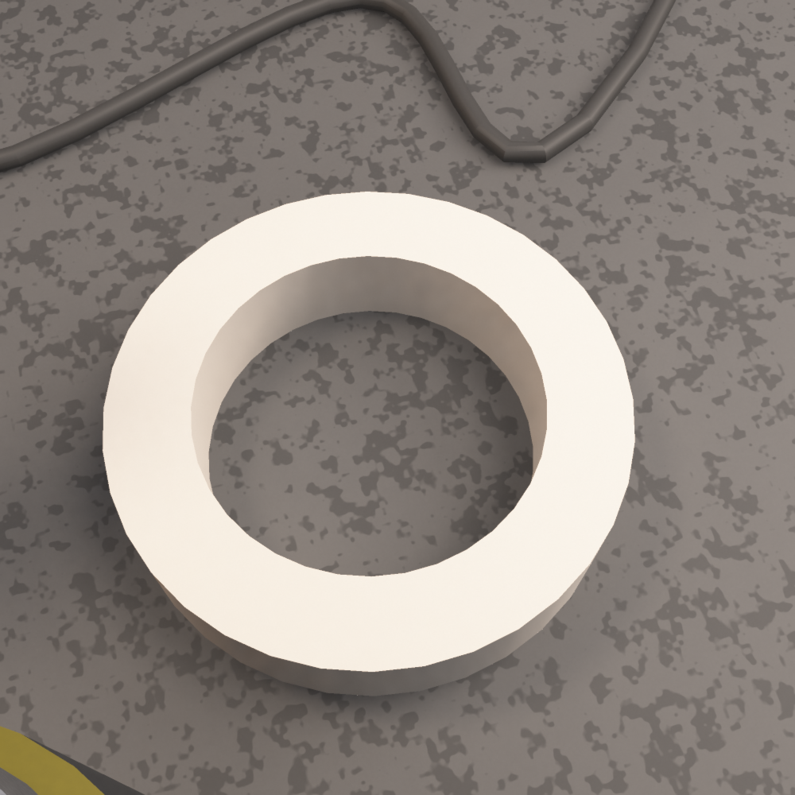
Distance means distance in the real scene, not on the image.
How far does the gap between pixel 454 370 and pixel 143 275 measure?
0.083m

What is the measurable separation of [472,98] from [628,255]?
0.204 feet

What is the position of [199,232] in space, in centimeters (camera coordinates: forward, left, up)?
(26.7, 5.2, 4.3)

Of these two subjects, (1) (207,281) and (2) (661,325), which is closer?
(1) (207,281)

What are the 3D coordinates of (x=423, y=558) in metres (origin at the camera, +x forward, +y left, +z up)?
(0.228, -0.006, -0.036)

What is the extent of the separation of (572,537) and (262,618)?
6.3 cm

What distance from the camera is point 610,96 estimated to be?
0.283m

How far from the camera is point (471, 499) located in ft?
0.769

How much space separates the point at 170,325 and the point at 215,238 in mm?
25

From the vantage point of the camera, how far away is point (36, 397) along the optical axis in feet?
0.805

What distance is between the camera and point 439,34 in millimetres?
300

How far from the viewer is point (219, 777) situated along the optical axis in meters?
0.207

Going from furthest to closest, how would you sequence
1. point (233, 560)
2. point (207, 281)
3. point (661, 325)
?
1. point (661, 325)
2. point (207, 281)
3. point (233, 560)

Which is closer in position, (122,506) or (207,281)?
(122,506)

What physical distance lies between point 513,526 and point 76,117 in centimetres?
16.6

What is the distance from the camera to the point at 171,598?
21.1cm

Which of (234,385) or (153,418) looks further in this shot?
(234,385)

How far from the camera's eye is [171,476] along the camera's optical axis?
0.690 ft

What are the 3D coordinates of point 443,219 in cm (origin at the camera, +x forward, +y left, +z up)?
(24.0, -1.1, 4.2)

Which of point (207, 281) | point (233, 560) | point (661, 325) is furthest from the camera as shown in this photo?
point (661, 325)

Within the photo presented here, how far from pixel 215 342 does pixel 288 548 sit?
0.049 meters

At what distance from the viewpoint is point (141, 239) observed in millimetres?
266

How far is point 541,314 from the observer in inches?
9.00
